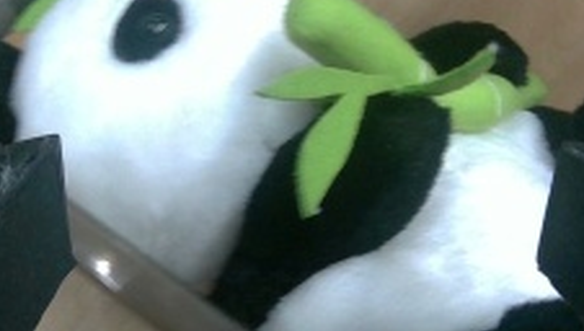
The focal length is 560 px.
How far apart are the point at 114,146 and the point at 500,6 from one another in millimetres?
137

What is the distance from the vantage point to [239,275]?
143 mm

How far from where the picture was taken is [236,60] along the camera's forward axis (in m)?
0.146

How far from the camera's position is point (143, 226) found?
5.49 inches

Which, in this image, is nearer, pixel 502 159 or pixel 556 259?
pixel 556 259

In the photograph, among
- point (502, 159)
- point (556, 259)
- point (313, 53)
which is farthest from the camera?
point (502, 159)

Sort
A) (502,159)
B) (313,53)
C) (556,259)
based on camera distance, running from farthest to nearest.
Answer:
(502,159), (313,53), (556,259)

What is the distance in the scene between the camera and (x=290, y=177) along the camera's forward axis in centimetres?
13.9

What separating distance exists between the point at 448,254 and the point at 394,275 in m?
0.014

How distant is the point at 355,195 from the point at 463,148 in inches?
1.46

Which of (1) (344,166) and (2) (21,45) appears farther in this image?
(2) (21,45)

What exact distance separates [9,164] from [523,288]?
11.2 centimetres

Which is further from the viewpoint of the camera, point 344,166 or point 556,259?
point 344,166

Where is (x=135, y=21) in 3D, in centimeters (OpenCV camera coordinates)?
(-4.4, -4.1, 15.4)

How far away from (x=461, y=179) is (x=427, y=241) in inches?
0.79

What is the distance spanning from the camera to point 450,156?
0.497 ft

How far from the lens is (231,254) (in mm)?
144

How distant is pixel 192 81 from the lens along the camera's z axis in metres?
0.143

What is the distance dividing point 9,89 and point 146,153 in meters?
0.050

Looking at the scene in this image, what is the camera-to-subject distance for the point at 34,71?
152mm

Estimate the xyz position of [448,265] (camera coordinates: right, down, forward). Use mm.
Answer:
(37, 24, 137)

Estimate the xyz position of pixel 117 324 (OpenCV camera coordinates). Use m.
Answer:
(-0.073, 0.067, 0.232)

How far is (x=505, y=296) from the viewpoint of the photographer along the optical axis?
13.4cm
